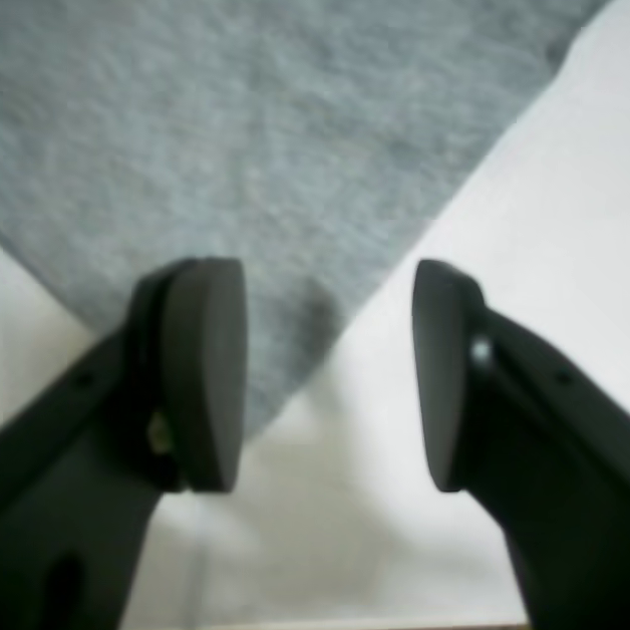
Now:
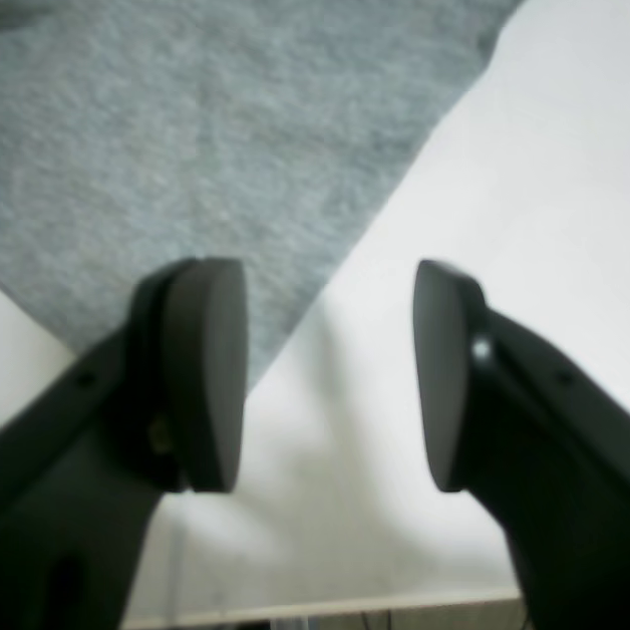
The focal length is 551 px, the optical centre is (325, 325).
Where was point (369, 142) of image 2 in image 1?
[431, 146]
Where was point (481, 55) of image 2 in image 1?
[550, 66]
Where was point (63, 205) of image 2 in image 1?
[100, 184]
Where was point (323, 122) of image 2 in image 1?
[382, 121]
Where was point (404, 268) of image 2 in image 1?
hidden
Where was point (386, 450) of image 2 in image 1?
hidden
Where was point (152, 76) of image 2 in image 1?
[202, 55]
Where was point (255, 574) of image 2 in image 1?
[288, 582]
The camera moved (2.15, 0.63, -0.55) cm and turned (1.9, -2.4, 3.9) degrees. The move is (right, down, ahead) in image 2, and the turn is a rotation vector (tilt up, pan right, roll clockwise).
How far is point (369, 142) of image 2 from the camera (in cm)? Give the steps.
In image 1: (431, 146)
Lens distortion: small
With the camera's turn undone = (431, 146) rotated by (-1.9, 2.4, -3.9) degrees = (442, 157)
Disparity in x = 442 - 369 = 73 px
Pixels from centre = 442 - 325 = 117 px
Depth = (focal length × move right - pixels from centre × move ahead) / disparity = (551 × 2.15 - 117 × (-0.55)) / 73 = (1184.65 - (-64.35)) / 73 = 1249 / 73 = 17.1 cm
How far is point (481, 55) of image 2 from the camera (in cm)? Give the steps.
In image 1: (550, 66)
Lens distortion: small
With the camera's turn undone = (550, 66) rotated by (-1.9, 2.4, -3.9) degrees = (556, 68)
Disparity in x = 556 - 481 = 75 px
Pixels from centre = 556 - 325 = 231 px
Depth = (focal length × move right - pixels from centre × move ahead) / disparity = (551 × 2.15 - 231 × (-0.55)) / 75 = (1184.65 - (-127.05)) / 75 = 1311.7 / 75 = 17.5 cm
